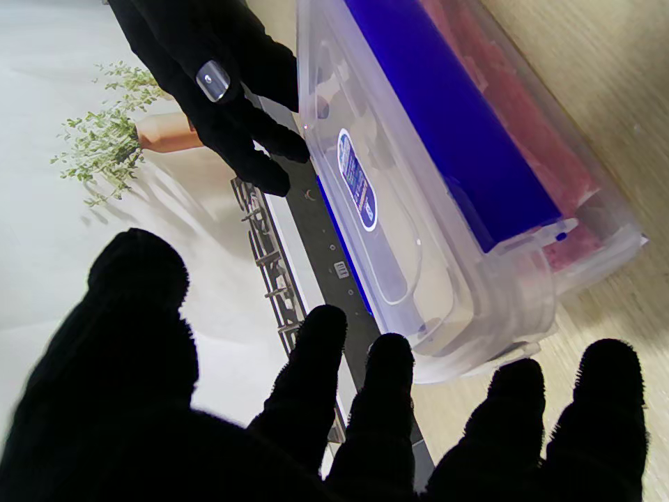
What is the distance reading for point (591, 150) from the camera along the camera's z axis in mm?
142

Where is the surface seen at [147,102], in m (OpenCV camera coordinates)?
(-0.370, -0.294, 0.748)

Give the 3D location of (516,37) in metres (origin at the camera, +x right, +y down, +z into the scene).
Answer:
(0.076, -0.089, 0.159)

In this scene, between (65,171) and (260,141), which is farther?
(65,171)

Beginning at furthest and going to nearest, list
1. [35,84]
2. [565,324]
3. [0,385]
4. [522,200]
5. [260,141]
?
[35,84] → [0,385] → [260,141] → [565,324] → [522,200]

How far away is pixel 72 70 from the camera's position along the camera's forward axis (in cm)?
74.8

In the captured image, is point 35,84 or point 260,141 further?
point 35,84

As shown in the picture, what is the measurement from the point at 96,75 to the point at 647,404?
94.5 centimetres

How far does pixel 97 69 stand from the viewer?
0.764 metres

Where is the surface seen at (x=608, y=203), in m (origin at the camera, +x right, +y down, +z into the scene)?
(0.098, -0.017, 0.137)

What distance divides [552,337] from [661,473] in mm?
65

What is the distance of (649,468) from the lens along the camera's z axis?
0.159 metres

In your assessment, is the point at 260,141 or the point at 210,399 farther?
the point at 210,399

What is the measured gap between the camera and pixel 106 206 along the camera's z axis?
577 millimetres

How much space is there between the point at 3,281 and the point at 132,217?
0.578ft

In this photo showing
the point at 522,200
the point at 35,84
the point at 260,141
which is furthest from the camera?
the point at 35,84

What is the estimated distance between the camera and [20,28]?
779 mm

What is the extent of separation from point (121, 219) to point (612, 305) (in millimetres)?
608

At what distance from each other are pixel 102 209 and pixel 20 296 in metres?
0.161

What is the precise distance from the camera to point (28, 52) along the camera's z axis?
746 mm

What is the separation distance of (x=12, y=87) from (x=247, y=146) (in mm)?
741

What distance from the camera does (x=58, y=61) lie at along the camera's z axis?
0.753 meters

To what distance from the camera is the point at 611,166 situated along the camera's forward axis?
0.139 m
